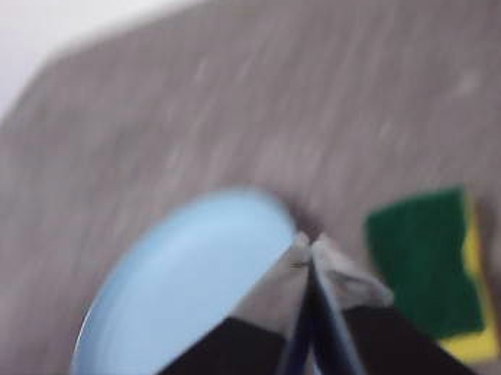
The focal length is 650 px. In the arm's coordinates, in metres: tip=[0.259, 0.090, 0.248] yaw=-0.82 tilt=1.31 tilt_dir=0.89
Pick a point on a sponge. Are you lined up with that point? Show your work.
Sponge: at (432, 265)
Going straight down, the gripper lands: below the image
Error right in the image ≈ -0.026 m
Error up in the image ≈ 0.158 m
Image right, in the arm's axes = (cos(yaw), sin(yaw)) = (cos(-0.82), sin(-0.82)) = (0.682, -0.731)
Image up, in the arm's axes = (-sin(yaw), cos(yaw)) = (0.731, 0.682)
Move = error right × image right + error up × image up = -0.026 × (0.682, -0.731) + 0.158 × (0.731, 0.682) = (0.098, 0.127) m
Target = tip + move = (0.259, 0.090) + (0.098, 0.127) = (0.357, 0.217) m
Distance to move = √(0.098² + 0.127²) = 0.160 m
Lined up (within 0.02 m)? 0.160 ≥ 0.02, so no
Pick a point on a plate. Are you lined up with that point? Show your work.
Plate: at (178, 285)
Going straight down, the gripper lands: below the image
Error right in the image ≈ -0.241 m
Error up in the image ≈ 0.246 m
Image right, in the arm's axes = (cos(yaw), sin(yaw)) = (cos(-0.82), sin(-0.82)) = (0.682, -0.731)
Image up, in the arm's axes = (-sin(yaw), cos(yaw)) = (0.731, 0.682)
Move = error right × image right + error up × image up = -0.241 × (0.682, -0.731) + 0.246 × (0.731, 0.682) = (0.015, 0.344) m
Target = tip + move = (0.259, 0.090) + (0.015, 0.344) = (0.274, 0.434) m
Distance to move = √(0.015² + 0.344²) = 0.344 m
Lined up (within 0.02 m)? 0.344 ≥ 0.02, so no
